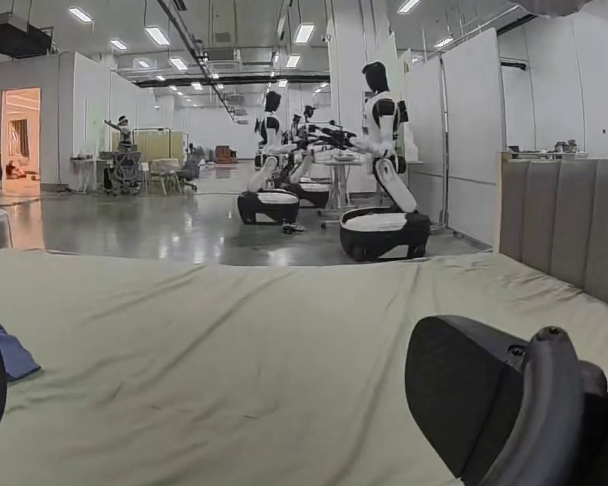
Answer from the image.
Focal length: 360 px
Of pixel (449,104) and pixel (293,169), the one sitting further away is pixel (293,169).
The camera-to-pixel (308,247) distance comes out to 3.36 m.
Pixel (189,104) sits 8.02 m from the camera.
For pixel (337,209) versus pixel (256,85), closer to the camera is pixel (337,209).
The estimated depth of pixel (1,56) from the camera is 5.26 m.
